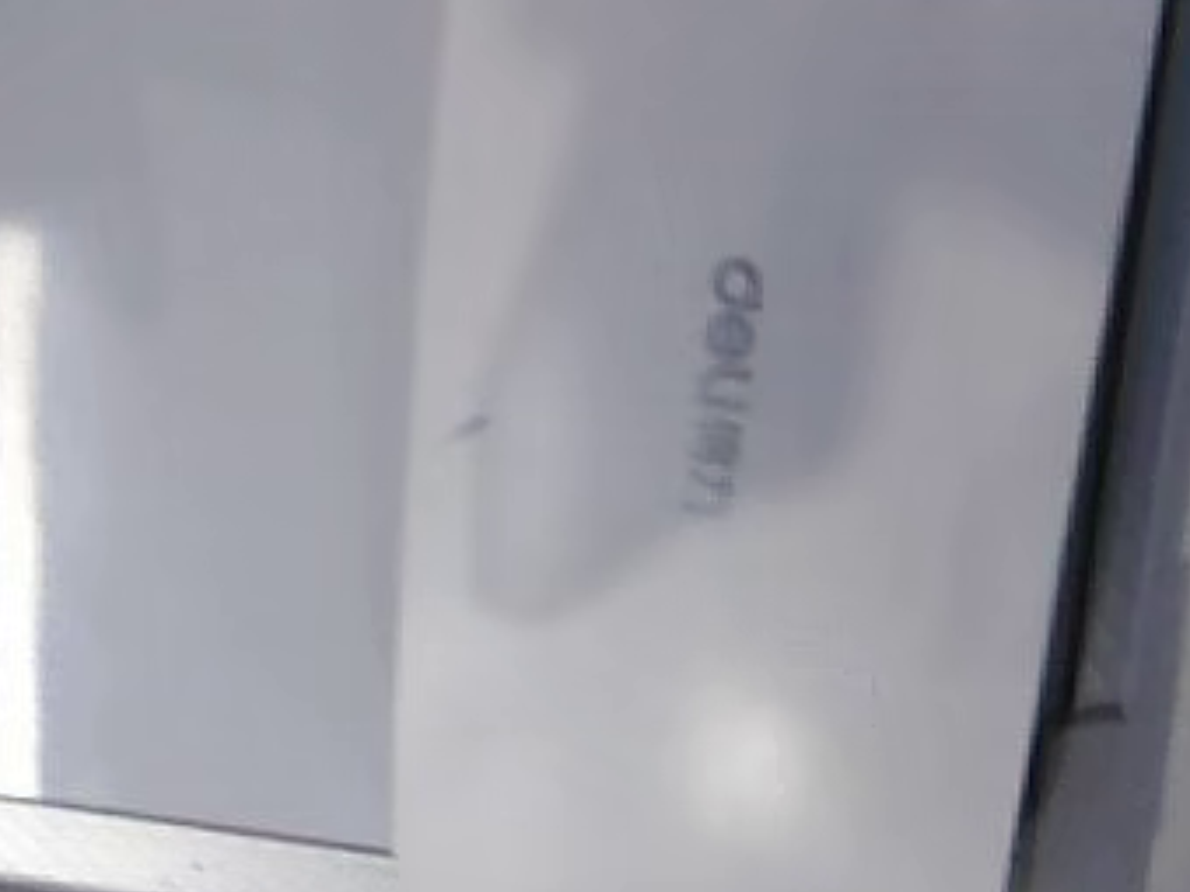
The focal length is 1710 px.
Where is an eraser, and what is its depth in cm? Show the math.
Position in the image: (757, 442)
Opposite edges: (419, 427), (1073, 497)
Span in the image = √((1073 − 419)² + (497 − 427)²) = 658 px
Real span ≈ 6.2 cm
Distance = focal length × real span / span in the image = 1710 × 6.2 / 658 = 16.1 cm
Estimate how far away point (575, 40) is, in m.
0.156
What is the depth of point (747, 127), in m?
0.152
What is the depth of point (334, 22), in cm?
19.1
